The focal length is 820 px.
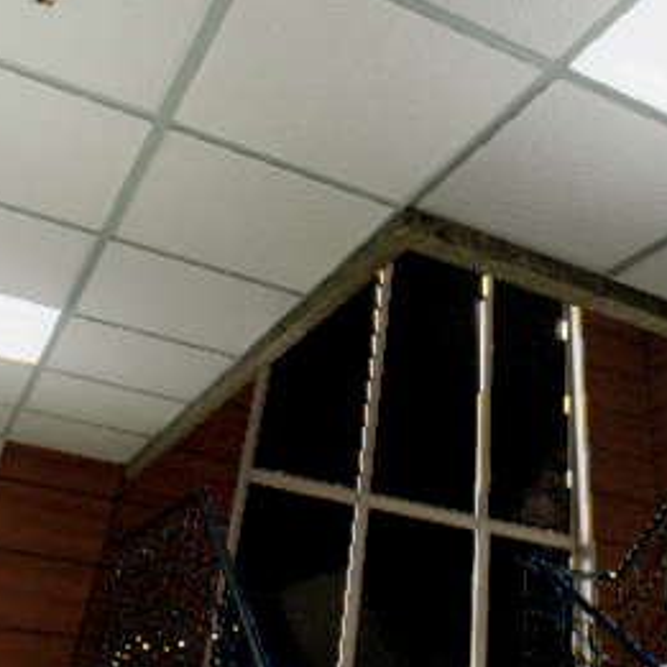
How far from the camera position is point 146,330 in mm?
4771

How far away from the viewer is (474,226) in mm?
3325

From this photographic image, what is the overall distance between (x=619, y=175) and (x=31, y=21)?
6.81ft

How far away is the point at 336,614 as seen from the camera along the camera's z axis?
26.6ft

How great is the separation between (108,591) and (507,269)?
505cm

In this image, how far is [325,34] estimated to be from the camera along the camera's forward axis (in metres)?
2.40

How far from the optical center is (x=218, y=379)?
5.39 m

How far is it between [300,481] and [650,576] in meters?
4.17

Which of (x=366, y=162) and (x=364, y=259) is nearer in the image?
(x=366, y=162)

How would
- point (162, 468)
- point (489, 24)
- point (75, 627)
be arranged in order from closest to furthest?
point (489, 24)
point (75, 627)
point (162, 468)

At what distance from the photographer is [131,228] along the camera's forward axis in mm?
3706

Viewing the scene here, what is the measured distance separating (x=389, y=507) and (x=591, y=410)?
2906 mm

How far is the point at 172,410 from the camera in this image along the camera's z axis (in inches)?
238

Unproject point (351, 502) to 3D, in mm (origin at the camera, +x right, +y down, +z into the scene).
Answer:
(209, 1544, 8481)

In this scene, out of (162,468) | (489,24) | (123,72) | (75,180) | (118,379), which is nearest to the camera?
(489,24)

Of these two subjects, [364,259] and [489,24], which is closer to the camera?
[489,24]

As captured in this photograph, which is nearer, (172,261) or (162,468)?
(172,261)

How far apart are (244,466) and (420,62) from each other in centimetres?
594

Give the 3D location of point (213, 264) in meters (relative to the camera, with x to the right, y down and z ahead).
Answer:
(-0.56, -0.35, 3.93)

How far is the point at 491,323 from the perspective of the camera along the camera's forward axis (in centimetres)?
984

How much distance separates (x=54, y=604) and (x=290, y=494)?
85.2 inches

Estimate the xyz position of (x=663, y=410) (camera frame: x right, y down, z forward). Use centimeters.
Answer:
(403, 88, 1005)

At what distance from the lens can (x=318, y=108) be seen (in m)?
2.75
